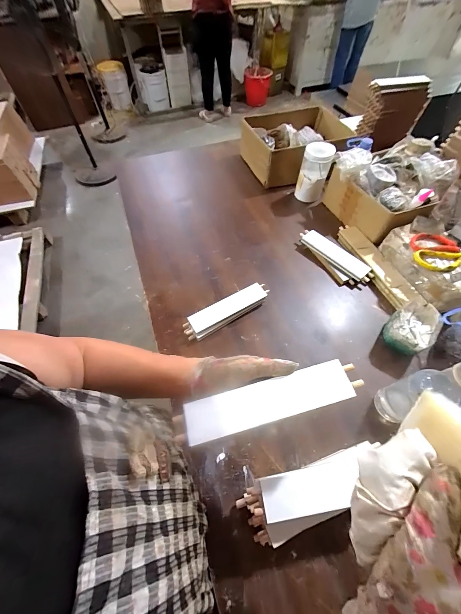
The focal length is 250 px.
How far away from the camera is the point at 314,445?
18.11 inches

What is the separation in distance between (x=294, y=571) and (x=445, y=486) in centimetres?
33.5

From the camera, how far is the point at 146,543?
20.4cm

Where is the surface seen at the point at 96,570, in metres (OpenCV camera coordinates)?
(-0.087, 0.170, 0.160)

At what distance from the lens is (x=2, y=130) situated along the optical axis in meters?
1.787

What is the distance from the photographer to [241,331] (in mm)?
578

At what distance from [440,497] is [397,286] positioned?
0.542m

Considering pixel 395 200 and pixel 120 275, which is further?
pixel 120 275

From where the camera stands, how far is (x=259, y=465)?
0.438m

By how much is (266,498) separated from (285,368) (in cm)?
19.1

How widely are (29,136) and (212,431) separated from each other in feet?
8.363

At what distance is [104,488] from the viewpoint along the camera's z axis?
192mm

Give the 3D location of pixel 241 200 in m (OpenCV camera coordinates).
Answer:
(0.036, -0.352, 0.821)

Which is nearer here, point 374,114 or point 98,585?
point 98,585

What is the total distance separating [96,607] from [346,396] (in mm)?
261

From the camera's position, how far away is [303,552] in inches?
14.92

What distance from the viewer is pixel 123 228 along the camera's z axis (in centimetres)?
181.1

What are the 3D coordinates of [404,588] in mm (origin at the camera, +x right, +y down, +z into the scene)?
(112, 181, 160)

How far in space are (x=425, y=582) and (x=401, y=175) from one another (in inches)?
33.66

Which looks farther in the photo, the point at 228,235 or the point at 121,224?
the point at 121,224

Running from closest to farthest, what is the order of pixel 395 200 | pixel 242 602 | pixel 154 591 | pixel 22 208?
pixel 154 591 → pixel 242 602 → pixel 395 200 → pixel 22 208

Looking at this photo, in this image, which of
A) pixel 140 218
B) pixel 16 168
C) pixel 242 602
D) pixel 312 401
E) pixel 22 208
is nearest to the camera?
pixel 312 401

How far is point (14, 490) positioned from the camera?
6.30 inches
